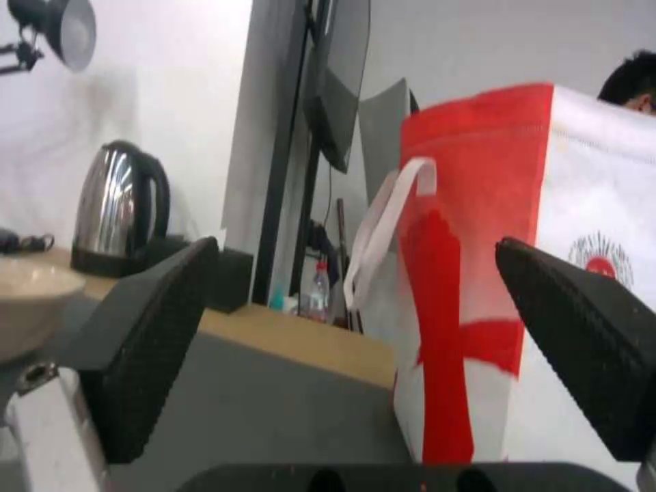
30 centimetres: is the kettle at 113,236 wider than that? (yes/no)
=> No.
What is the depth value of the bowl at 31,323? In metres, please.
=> 0.369
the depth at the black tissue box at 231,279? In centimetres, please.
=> 75.1
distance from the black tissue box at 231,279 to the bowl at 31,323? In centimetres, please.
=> 39.9
